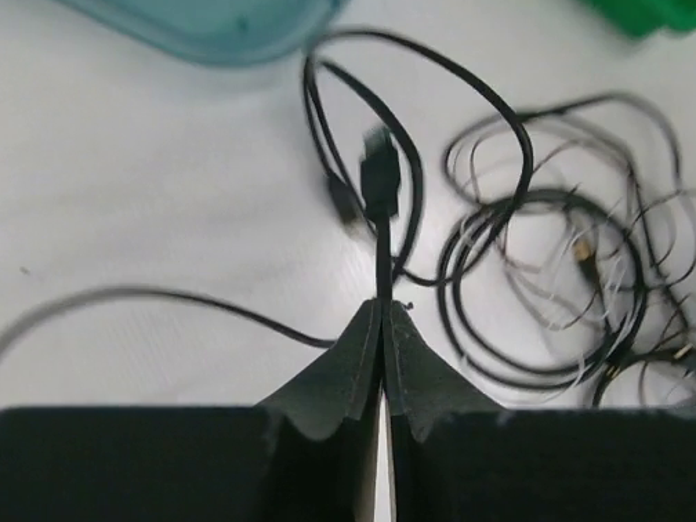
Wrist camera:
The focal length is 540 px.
What's the z-distance of point x=127, y=319 from the camera?
1: 386 mm
2: 756 mm
3: 1478 mm
1
Distance of point x=602, y=3 from the lens?
1: 398 mm
2: 1356 mm
3: 735 mm
4: 2502 mm
1
Need depth of point x=68, y=312 from the camera.
1: 205 mm
2: 383 mm
2
